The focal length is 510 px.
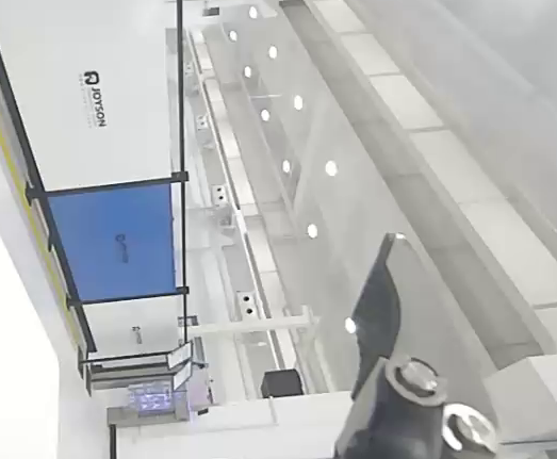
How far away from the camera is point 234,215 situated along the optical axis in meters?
6.294

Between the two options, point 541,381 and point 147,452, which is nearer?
point 541,381

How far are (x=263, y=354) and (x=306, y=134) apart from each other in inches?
105.03

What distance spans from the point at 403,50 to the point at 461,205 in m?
1.628

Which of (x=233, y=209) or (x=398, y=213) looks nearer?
(x=398, y=213)

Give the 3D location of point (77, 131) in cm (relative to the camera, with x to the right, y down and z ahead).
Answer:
(-108.6, -53.9, 244.6)

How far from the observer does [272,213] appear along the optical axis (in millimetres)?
6475

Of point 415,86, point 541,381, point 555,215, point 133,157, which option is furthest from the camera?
point 415,86

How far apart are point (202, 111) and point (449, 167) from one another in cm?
335.4

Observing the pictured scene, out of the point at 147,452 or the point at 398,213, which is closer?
the point at 147,452

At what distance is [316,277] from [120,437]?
9.769 ft

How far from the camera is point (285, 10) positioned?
20.042ft

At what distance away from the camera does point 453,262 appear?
4.749 m

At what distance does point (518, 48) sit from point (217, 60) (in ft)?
13.278

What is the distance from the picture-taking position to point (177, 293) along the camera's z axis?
3.763 metres

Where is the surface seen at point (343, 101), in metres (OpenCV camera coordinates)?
(0.667, -1.412, 5.650)

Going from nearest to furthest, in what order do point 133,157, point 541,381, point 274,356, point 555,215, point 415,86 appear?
1. point 133,157
2. point 541,381
3. point 555,215
4. point 415,86
5. point 274,356

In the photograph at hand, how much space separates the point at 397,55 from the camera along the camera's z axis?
4986 mm

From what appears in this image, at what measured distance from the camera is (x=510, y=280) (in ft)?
13.041

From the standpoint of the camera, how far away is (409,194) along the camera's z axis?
503.5 centimetres

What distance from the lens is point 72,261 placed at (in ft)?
10.578

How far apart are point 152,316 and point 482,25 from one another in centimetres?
342.0

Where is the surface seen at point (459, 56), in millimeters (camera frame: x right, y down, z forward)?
(1389, -1404, 4388)
